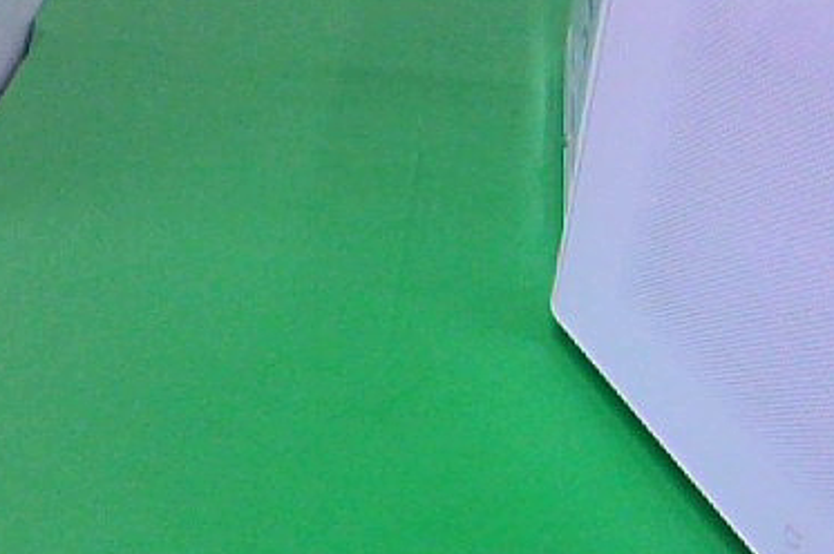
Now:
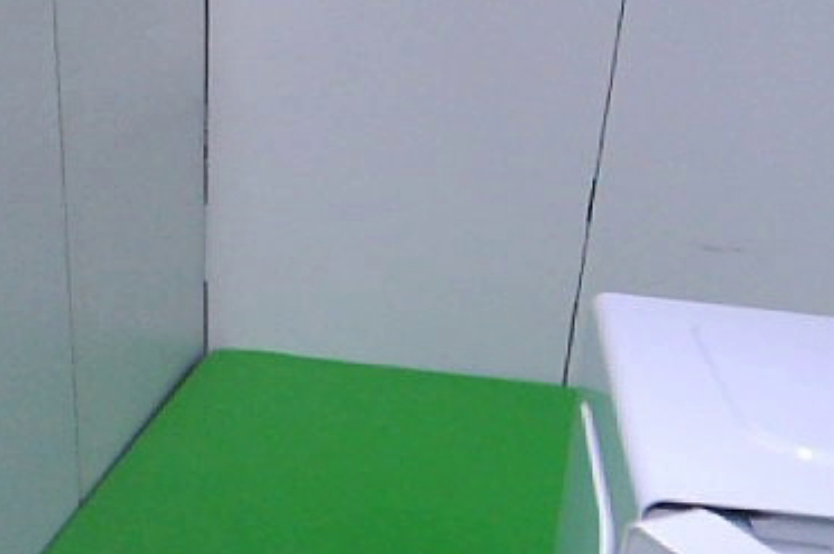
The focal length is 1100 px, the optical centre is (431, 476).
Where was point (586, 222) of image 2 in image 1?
out of view
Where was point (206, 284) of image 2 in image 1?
out of view
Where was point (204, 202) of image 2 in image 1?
out of view
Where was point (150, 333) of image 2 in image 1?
out of view
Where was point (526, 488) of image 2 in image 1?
out of view
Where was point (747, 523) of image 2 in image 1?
out of view
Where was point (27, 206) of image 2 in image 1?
out of view
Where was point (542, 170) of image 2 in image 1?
out of view
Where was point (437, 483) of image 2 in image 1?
out of view
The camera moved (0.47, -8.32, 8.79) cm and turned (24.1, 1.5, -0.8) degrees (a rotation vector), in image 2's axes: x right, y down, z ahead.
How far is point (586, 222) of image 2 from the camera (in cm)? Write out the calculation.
Match in image 1: out of view, so can't triangulate
Depth by eye ≈ 109.5 cm
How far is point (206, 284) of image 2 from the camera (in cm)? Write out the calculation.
Match in image 1: out of view, so can't triangulate
Depth by eye ≈ 118.5 cm
